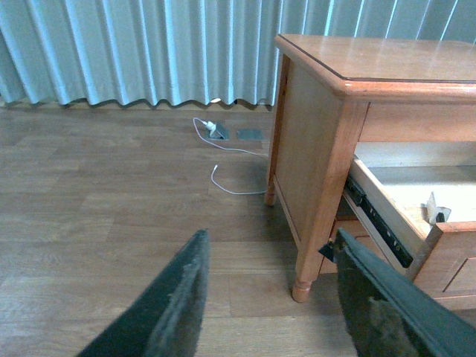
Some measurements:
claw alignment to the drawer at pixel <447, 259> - 0.21 m right, then 0.16 m down.
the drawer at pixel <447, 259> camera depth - 0.31 m.
